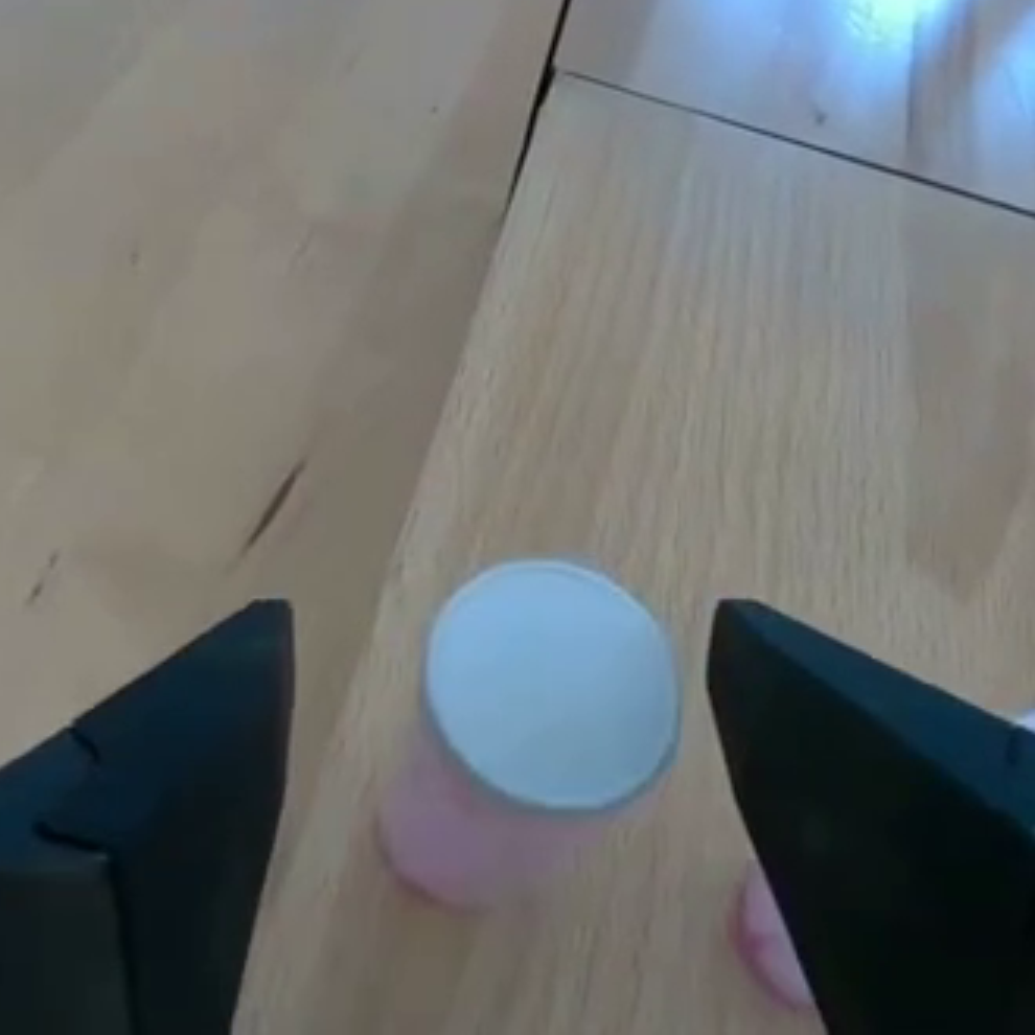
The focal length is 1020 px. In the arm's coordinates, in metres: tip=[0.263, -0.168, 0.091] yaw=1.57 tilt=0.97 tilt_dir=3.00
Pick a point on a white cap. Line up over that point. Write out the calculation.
White cap: pixel (553, 685)
Where the gripper would land: (498, 656)
Error right in the image: about 0.004 m
Error up in the image: about -0.006 m
Image right, in the arm's axes = (cos(yaw), sin(yaw)) = (cos(1.57), sin(1.57)) = (0.001, 1.000)
Image up, in the arm's axes = (-sin(yaw), cos(yaw)) = (-1.000, 0.001)
Move = error right * image right + error up * image up = 0.004 * (0.001, 1.000) + (-0.006) * (-1.000, 0.001) = (0.006, 0.004) m
Goal = tip + move = (0.263, -0.168) + (0.006, 0.004) = (0.269, -0.164) m
Distance to move = sqrt(0.006^2 + 0.004^2) = 0.007 m
Lined up before moving (within 0.02 m)? 0.007 < 0.02, so yes
